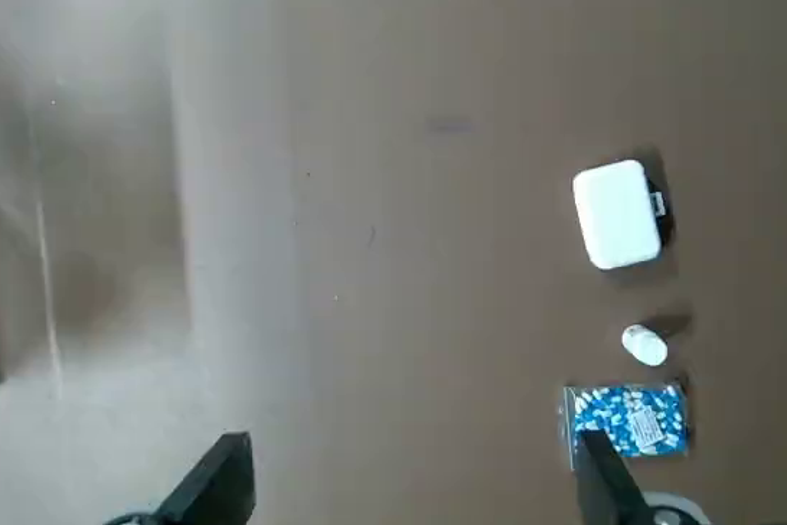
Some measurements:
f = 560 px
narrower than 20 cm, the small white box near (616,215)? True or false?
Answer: True.
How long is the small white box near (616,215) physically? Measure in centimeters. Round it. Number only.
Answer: 11
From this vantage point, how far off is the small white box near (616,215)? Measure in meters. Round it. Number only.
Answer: 0.59
